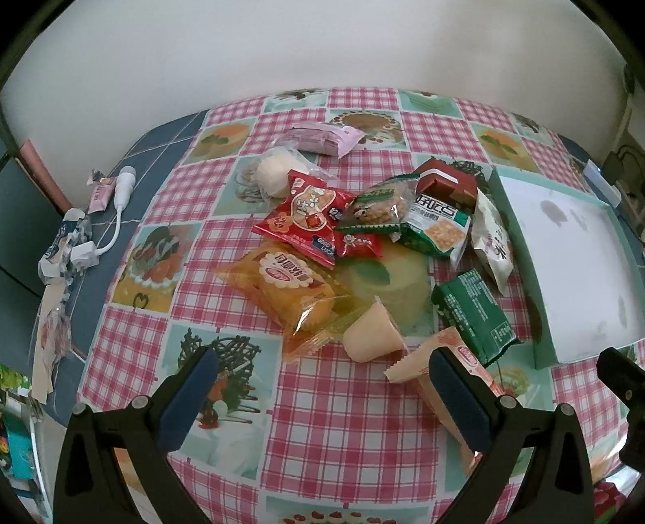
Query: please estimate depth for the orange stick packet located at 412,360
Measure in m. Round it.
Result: About 0.14 meters
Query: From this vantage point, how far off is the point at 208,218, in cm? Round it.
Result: About 27 centimeters
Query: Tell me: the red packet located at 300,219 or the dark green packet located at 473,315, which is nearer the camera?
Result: The dark green packet
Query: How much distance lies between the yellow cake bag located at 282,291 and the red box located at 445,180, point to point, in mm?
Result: About 181 millimeters
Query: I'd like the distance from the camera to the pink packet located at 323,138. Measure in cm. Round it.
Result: About 27 centimeters
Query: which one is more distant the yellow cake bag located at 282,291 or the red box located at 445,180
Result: The red box
